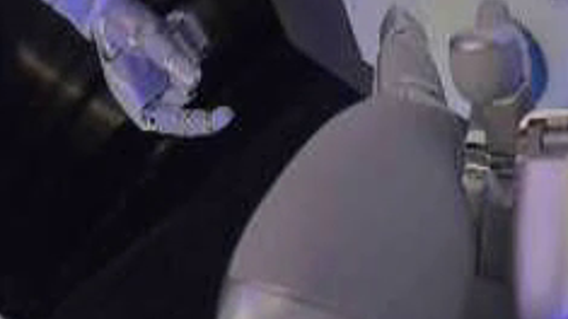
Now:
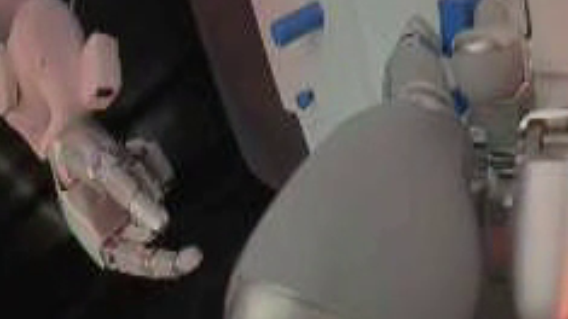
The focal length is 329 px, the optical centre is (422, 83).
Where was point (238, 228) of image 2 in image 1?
[275, 98]
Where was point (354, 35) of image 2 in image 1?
out of view
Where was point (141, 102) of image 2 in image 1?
out of view
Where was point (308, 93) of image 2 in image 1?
out of view
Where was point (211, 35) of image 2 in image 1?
out of view
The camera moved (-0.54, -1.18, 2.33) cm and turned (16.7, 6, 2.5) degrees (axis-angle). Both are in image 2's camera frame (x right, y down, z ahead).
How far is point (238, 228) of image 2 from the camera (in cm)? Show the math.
Match in image 1: (275, 98)
Lens distortion: too large to triangulate
Estimated depth ~ 90.3 cm
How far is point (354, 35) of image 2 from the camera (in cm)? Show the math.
Match in image 1: out of view, so can't triangulate
Estimated depth ~ 21.6 cm
